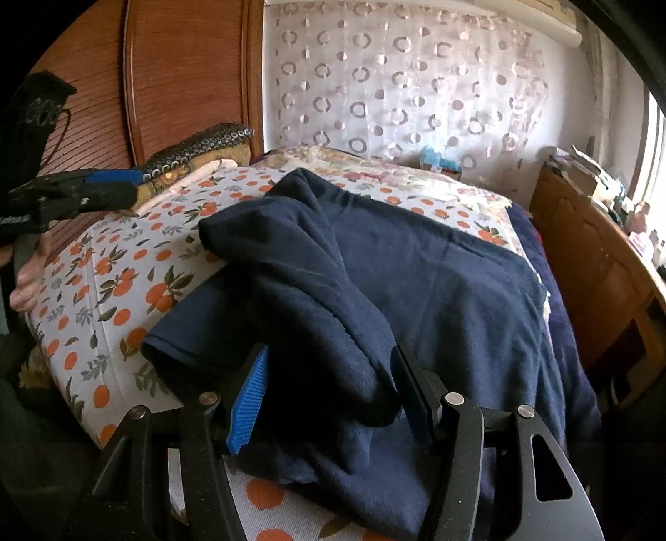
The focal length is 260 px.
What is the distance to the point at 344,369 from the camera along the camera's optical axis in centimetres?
9.7

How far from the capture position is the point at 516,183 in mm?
1638

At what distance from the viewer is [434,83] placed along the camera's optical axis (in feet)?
4.54

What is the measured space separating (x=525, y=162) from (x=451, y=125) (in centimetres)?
70.1

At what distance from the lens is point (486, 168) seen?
1.67m

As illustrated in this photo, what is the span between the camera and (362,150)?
76.92 inches

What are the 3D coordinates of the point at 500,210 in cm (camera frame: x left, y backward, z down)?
(-85.6, -107.3, -37.3)

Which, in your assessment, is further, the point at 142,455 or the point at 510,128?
the point at 510,128

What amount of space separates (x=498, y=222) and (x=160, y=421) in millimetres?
1281

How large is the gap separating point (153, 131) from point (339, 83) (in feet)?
5.22

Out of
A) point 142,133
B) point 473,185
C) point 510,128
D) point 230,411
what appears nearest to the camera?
point 230,411

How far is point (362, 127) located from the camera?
1818mm

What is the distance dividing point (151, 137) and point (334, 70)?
1.61 meters

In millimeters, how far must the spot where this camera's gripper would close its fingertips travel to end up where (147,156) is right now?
952

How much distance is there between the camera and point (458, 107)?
4.775 feet

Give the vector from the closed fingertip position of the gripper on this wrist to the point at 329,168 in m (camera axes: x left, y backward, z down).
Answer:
(0.013, -1.125, -0.636)

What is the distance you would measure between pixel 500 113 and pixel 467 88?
31.3 cm

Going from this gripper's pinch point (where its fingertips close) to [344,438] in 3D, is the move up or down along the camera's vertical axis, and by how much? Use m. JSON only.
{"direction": "down", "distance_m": 0.028}

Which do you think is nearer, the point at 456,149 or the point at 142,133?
the point at 142,133

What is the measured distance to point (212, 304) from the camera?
5.39 inches

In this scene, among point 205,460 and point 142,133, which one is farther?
point 142,133

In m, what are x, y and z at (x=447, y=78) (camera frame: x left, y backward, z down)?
(-0.860, -1.320, -1.526)

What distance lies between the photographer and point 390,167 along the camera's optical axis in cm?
134.2

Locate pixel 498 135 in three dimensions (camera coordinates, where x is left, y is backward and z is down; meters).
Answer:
(-1.298, -1.456, -1.154)

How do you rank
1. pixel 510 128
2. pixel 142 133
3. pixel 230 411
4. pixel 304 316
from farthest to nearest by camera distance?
pixel 510 128 → pixel 142 133 → pixel 304 316 → pixel 230 411

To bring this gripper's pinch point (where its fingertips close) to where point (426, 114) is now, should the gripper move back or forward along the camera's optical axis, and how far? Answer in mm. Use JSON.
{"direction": "forward", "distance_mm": 1461}

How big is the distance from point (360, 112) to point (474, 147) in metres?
0.95
